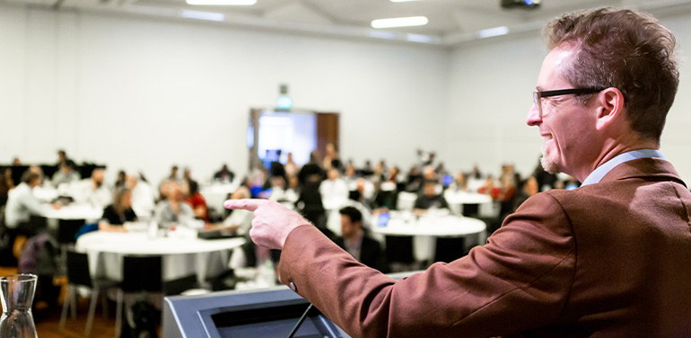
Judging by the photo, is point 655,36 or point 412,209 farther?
point 412,209

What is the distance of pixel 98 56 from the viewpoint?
12.3 metres

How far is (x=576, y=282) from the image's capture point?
0.65 meters

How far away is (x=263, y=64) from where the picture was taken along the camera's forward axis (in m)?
14.0

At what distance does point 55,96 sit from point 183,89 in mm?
2733

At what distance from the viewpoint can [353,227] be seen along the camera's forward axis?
4891 mm

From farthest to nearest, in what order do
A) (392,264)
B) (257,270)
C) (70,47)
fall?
(70,47), (392,264), (257,270)

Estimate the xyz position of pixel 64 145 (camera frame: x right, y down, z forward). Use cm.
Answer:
(-613, -52, 1199)

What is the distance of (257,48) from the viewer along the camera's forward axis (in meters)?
13.9

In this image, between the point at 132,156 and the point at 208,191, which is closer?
the point at 208,191

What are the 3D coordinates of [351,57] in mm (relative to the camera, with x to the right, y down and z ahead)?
(159, -3013, 14961)

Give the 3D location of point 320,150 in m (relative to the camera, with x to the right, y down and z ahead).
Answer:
(-0.66, -0.49, 14.61)

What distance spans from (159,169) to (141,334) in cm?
1056

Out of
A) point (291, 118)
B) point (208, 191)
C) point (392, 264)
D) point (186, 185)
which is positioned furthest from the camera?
point (291, 118)

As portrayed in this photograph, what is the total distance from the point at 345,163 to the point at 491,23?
16.7 feet

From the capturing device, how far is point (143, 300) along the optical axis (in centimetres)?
312

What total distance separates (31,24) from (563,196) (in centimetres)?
1336

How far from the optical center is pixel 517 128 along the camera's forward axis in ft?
47.0

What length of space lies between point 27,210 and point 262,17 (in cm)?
775

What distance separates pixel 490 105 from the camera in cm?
1523

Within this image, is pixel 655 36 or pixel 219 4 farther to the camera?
pixel 219 4

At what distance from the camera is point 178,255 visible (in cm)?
488

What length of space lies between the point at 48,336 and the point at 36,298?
19.5 inches
